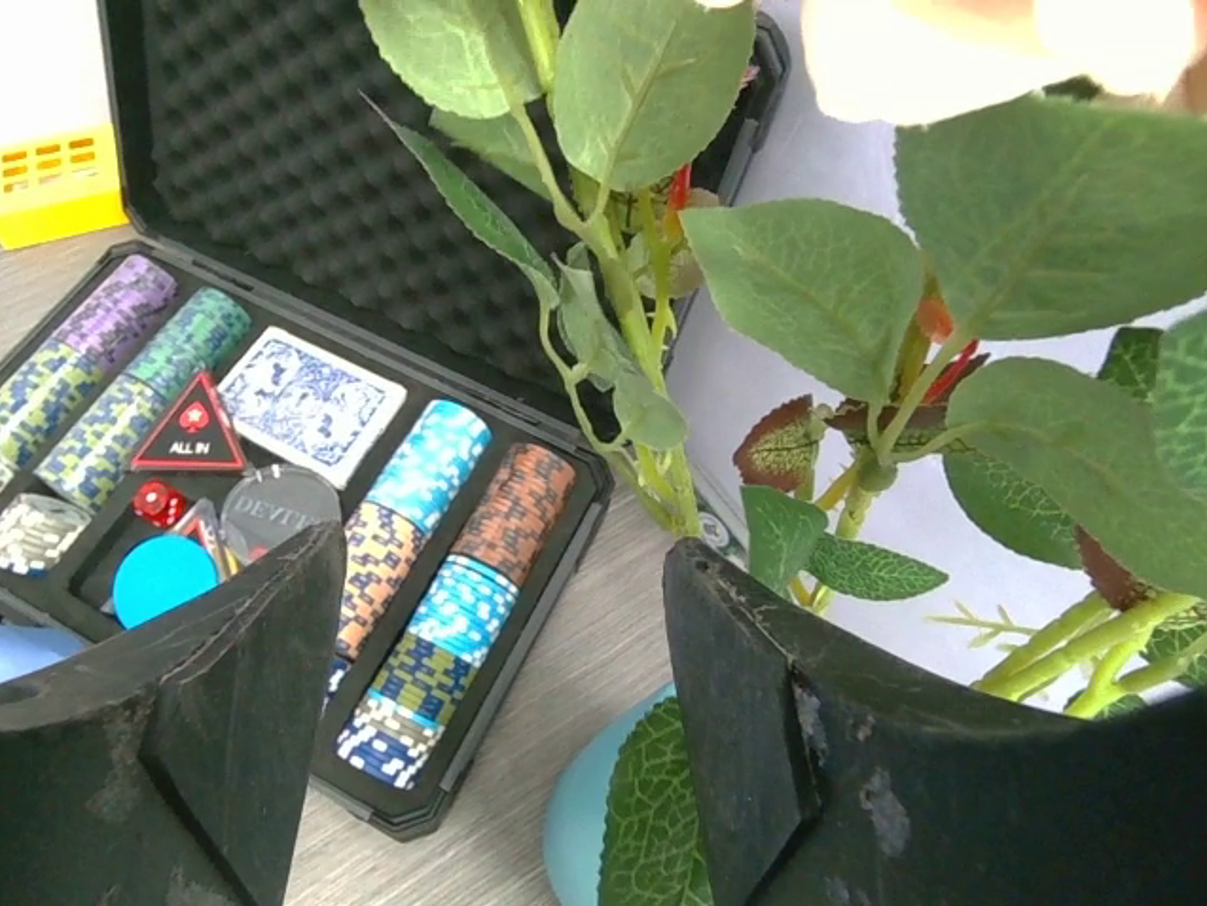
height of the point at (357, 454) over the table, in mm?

58 millimeters.

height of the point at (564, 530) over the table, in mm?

52 millimeters.

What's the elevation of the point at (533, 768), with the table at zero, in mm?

0 millimeters.

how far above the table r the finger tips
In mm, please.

296 millimeters.

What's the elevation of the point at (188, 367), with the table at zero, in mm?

64 millimeters.

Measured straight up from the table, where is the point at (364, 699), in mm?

58 millimeters.

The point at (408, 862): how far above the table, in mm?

0 millimeters.

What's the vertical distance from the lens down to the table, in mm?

437 millimeters.

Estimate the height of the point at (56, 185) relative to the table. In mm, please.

30 millimeters.

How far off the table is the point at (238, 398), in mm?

59 millimeters.

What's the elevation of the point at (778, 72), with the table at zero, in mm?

234 millimeters.

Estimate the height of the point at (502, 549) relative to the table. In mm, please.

67 millimeters.

